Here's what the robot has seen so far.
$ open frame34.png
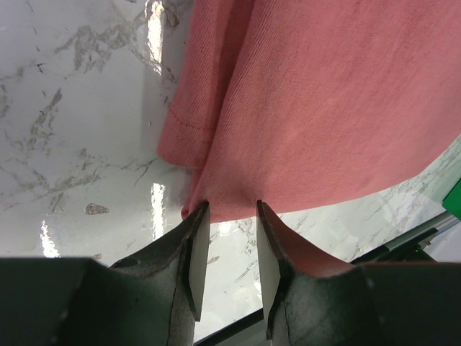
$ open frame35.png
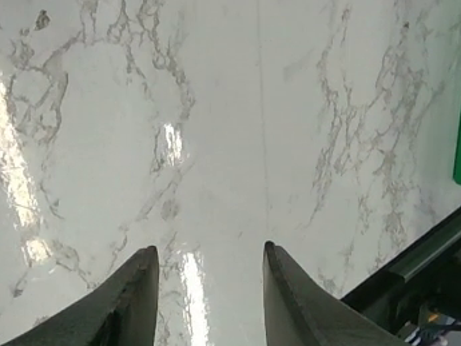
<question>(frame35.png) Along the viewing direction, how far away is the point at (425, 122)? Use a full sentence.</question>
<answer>The point at (425, 122) lies at roughly 488 mm from the camera.</answer>
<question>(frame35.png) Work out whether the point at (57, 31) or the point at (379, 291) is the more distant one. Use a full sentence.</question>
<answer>Ranking the point at (57, 31) and the point at (379, 291) by depth, the farther comes out as the point at (379, 291).</answer>
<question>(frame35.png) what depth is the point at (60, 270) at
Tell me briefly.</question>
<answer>The point at (60, 270) sits 265 mm from the camera.</answer>
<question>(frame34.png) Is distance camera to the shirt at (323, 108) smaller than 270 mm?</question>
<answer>Yes.</answer>
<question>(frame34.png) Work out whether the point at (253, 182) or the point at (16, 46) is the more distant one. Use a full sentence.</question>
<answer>In terms of distance to the camera, between the point at (253, 182) and the point at (16, 46) the larger belongs to the point at (253, 182).</answer>
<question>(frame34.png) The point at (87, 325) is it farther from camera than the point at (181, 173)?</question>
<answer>No.</answer>
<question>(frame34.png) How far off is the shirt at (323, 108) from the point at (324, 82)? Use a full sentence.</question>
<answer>The distance of the point at (324, 82) from the shirt at (323, 108) is about 14 mm.</answer>
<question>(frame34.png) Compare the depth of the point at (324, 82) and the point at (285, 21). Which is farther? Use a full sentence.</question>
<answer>Out of the point at (324, 82) and the point at (285, 21), the one further from the camera is the point at (324, 82).</answer>
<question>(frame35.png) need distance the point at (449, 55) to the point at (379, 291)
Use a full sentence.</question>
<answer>The vector from the point at (449, 55) to the point at (379, 291) has a length of 235 mm.</answer>
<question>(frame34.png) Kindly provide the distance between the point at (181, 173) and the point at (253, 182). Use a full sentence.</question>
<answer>Taking depth into account, the point at (181, 173) and the point at (253, 182) are 37 mm apart.</answer>
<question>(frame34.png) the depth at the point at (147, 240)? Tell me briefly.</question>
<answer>The point at (147, 240) sits 162 mm from the camera.</answer>
